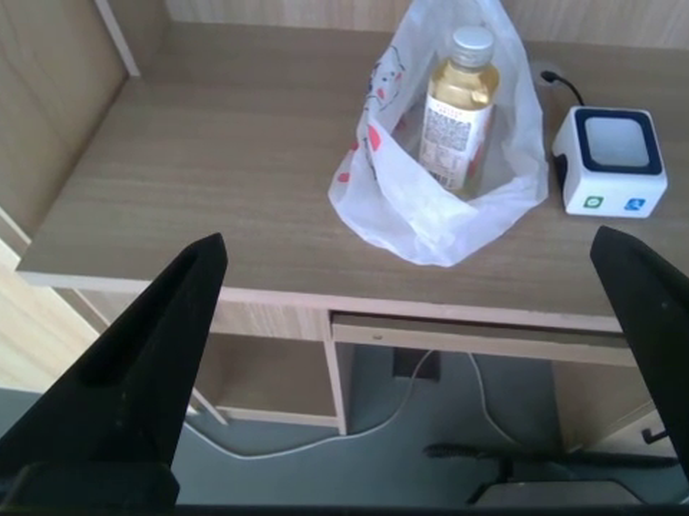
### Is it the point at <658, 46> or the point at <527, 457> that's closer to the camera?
point at <658, 46>

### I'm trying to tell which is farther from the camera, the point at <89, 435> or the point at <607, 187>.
point at <607, 187>

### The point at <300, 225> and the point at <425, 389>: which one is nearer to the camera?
point at <300, 225>

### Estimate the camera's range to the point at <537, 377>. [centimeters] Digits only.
110.7

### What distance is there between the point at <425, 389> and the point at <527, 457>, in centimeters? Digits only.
25.8

